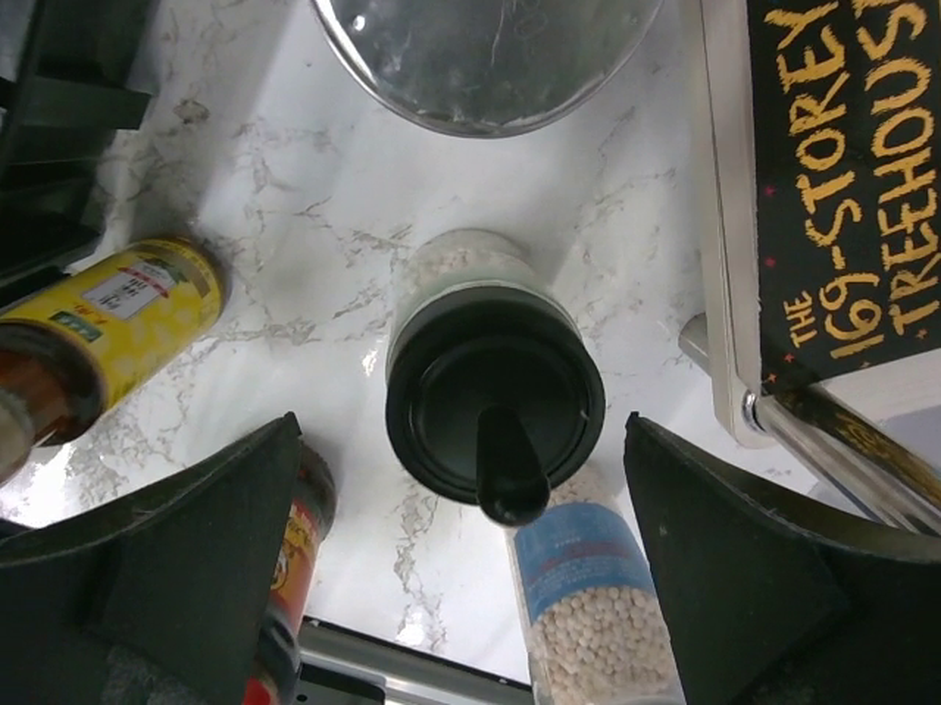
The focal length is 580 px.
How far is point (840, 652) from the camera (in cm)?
6.4
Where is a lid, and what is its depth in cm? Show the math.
Pixel: (494, 403)
Edge pixels: (392, 347), (593, 447)
Span in pixels = sqrt((593 - 392)^2 + (447 - 347)^2) = 225 px
Physical span: about 6.4 cm
Depth = focal length * physical span / span in pixels = 580 * 6.4 / 225 = 16.5 cm
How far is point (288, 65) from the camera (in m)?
0.218
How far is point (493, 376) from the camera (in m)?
0.154
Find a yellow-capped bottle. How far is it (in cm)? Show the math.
Pixel: (93, 337)
Edge pixels: (56, 285), (124, 397)
Span in pixels = sqrt((124 - 56)^2 + (397 - 285)^2) = 131 px
Physical span: about 3.9 cm
Depth = focal length * physical span / span in pixels = 580 * 3.9 / 131 = 17.3 cm
